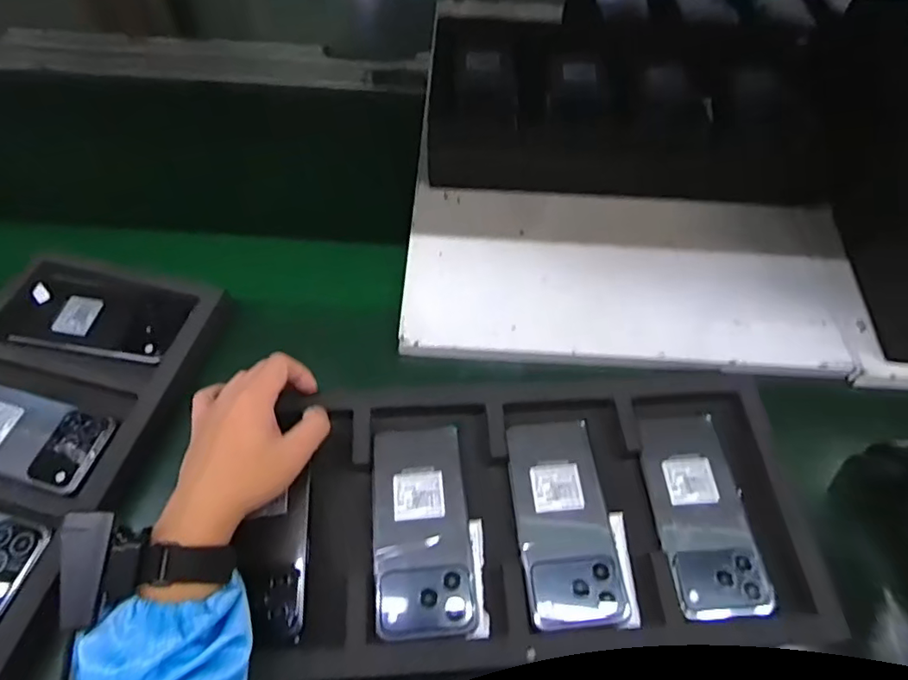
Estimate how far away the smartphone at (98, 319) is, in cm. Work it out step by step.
Edge pixels: (8, 304), (177, 333)
Real span across the line of sight ≈ 16.8 cm
Span in the image = √((177 - 8)² + (333 - 304)²) = 171 px
Focal length ≈ 560 px
Distance from the camera = focal length × real span / span in the image = 560 × 16.8 / 171 = 55.0 cm
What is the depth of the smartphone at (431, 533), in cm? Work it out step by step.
Edge pixels: (412, 430), (427, 637)
Real span across the line of sight ≈ 16.4 cm
Span in the image = √((427 - 412)² + (637 - 430)²) = 208 px
Distance from the camera = focal length × real span / span in the image = 560 × 16.4 / 208 = 44.2 cm
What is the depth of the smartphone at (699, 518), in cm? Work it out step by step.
Edge pixels: (669, 416), (731, 618)
Real span across the line of sight ≈ 16.9 cm
Span in the image = √((731 - 669)² + (618 - 416)²) = 211 px
Distance from the camera = focal length × real span / span in the image = 560 × 16.9 / 211 = 44.9 cm
